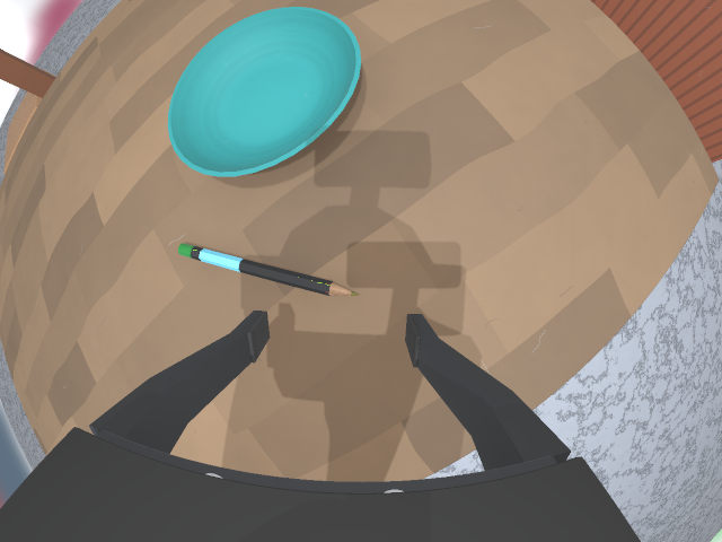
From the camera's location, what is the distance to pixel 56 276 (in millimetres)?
214

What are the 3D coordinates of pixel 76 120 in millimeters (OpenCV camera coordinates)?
(-363, -192, 216)

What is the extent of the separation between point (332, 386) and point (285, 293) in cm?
6.5

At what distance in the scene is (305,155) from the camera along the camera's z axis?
17.7 cm

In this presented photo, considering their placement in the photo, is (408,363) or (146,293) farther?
(146,293)

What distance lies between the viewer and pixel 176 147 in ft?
0.52

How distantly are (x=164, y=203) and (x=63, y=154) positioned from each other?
244 millimetres

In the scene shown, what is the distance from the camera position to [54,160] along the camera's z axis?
22.1 cm

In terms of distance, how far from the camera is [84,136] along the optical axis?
0.694 feet

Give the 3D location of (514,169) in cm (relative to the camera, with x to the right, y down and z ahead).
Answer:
(9.7, -6.3, 16.2)

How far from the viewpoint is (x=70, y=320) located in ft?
0.69

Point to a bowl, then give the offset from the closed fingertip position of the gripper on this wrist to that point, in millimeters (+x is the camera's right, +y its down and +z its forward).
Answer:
[263,90], offset (-58, -156, 32)

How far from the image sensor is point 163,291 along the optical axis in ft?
0.62

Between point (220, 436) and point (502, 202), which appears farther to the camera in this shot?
point (220, 436)

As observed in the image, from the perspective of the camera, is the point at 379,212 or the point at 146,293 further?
the point at 146,293

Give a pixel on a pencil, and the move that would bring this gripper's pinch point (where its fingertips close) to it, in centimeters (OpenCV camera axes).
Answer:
(264, 271), offset (-4.5, -2.7, 2.6)

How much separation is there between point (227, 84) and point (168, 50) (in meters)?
0.12

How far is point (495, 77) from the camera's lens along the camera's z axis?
16.2 centimetres

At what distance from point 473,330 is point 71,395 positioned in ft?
1.43
